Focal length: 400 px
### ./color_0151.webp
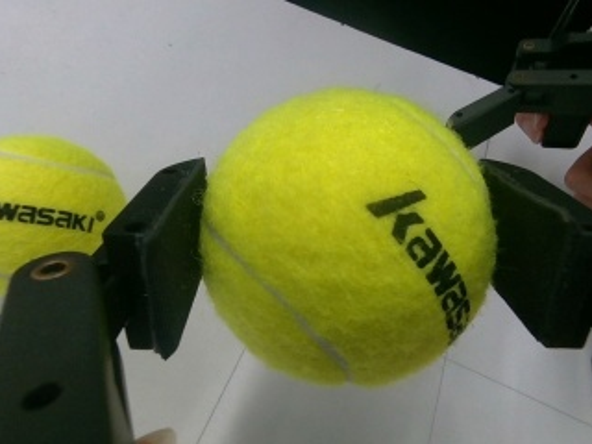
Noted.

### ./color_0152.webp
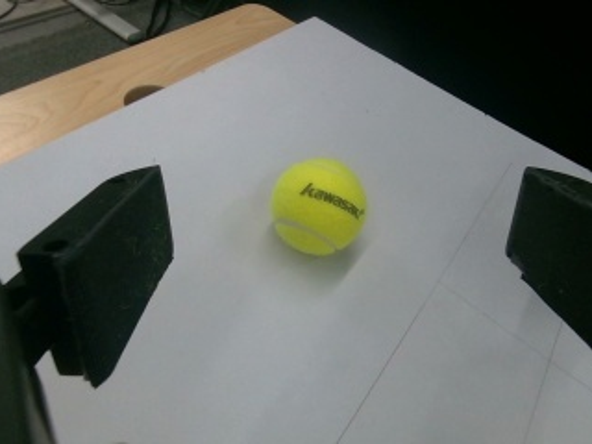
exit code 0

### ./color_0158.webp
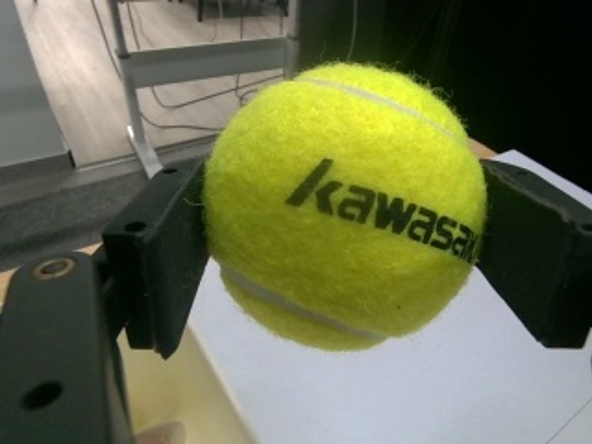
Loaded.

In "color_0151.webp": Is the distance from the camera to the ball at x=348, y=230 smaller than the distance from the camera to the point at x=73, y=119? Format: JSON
{"value": true}
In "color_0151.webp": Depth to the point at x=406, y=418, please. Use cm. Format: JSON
{"value_cm": 17.9}
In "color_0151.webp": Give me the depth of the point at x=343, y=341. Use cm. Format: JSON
{"value_cm": 6.5}
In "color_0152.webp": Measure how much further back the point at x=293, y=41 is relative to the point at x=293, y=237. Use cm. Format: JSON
{"value_cm": 21.4}
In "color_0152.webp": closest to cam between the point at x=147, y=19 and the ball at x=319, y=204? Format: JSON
{"value": "ball at x=319, y=204"}
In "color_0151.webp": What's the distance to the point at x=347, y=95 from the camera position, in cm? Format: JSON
{"value_cm": 7.2}
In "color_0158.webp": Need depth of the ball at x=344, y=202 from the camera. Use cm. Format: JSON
{"value_cm": 6.3}
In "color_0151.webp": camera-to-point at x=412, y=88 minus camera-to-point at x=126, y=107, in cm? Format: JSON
{"value_cm": 5.9}
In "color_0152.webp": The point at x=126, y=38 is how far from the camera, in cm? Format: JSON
{"value_cm": 155.9}
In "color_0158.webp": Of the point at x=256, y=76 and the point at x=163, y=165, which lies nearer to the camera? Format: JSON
{"value": "point at x=163, y=165"}
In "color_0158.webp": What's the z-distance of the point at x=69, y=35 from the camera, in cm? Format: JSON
{"value_cm": 289.0}
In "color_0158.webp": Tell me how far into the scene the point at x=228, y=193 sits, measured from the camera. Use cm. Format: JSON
{"value_cm": 7.3}
